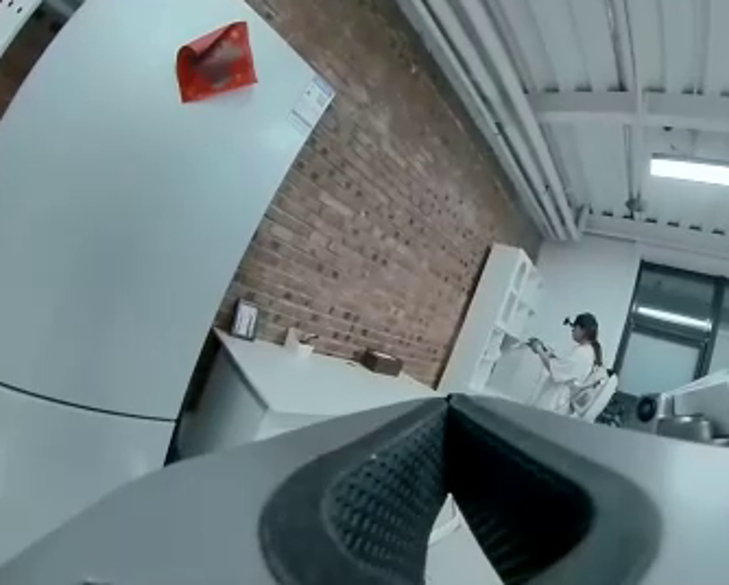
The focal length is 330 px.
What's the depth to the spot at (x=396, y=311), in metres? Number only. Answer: 2.07
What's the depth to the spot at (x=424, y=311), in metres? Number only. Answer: 2.27
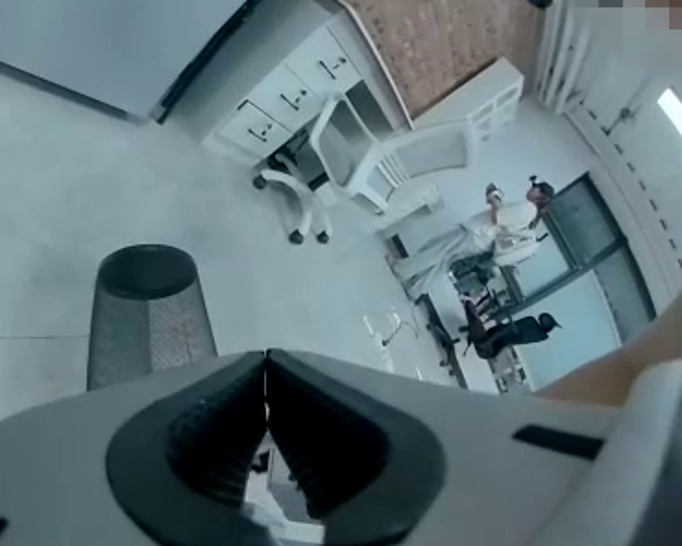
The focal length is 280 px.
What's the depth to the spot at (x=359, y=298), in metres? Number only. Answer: 1.64
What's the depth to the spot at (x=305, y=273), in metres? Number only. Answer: 1.21
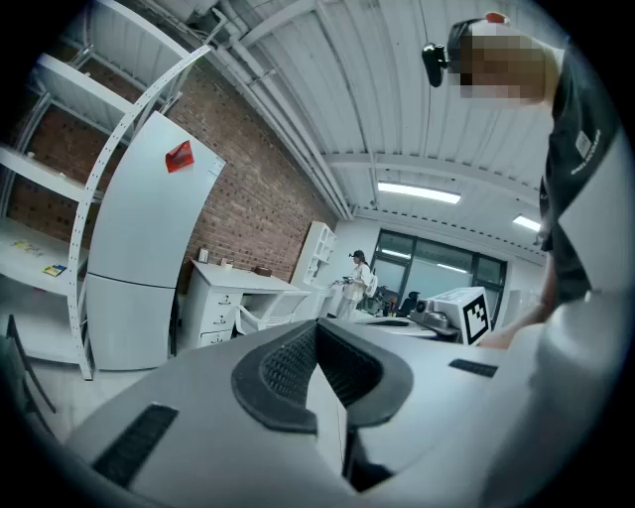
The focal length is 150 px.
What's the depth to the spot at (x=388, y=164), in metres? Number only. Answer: 1.81
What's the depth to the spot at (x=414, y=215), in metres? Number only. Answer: 3.19
